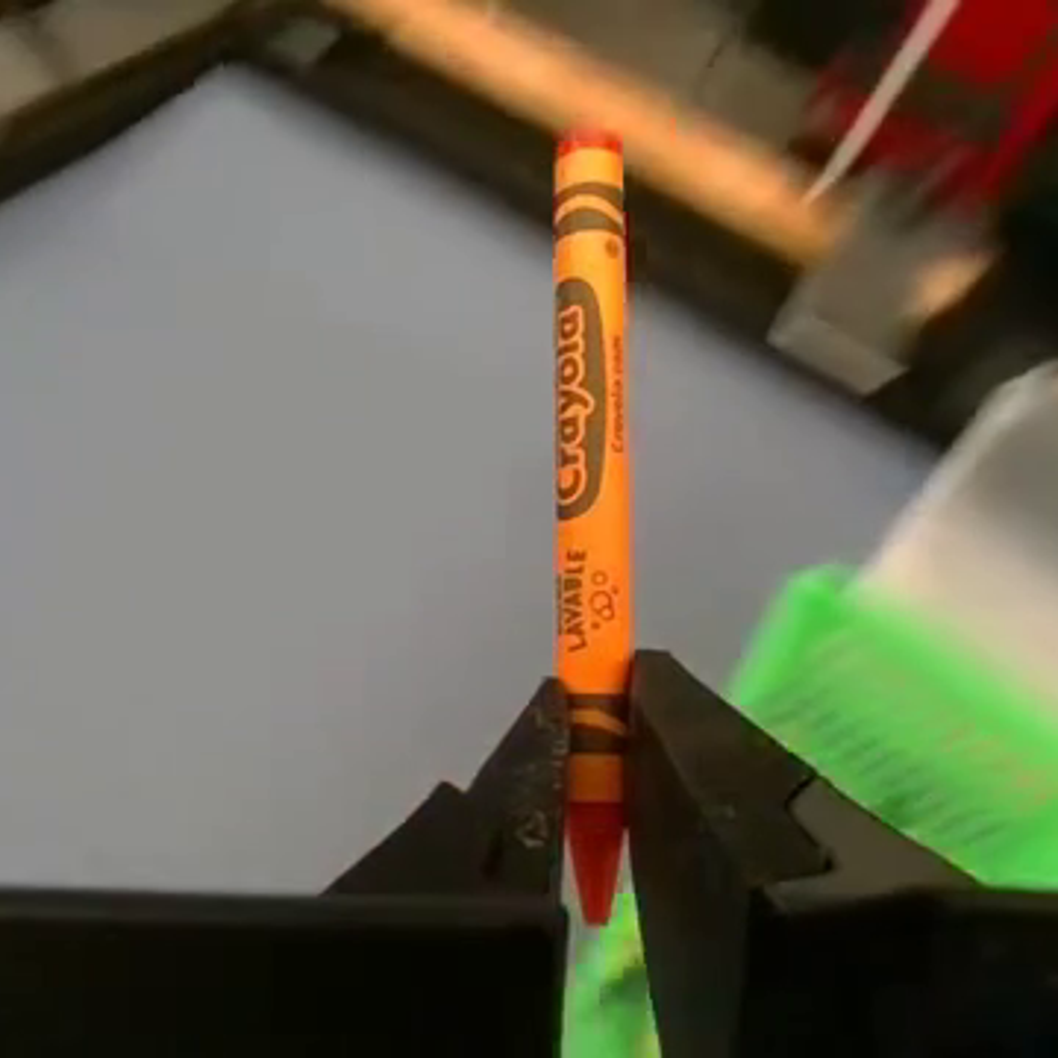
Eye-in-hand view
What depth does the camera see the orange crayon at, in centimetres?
10.6 centimeters.
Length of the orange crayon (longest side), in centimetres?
9.0 centimeters.
